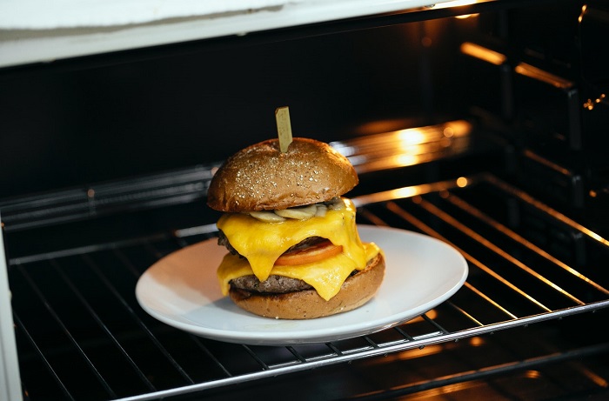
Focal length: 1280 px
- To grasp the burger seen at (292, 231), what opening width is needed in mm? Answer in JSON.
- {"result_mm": 112}
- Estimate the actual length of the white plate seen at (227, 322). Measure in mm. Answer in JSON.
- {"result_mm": 251}
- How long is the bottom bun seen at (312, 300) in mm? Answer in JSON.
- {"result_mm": 109}
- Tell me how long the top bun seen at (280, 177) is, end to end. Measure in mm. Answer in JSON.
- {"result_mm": 107}
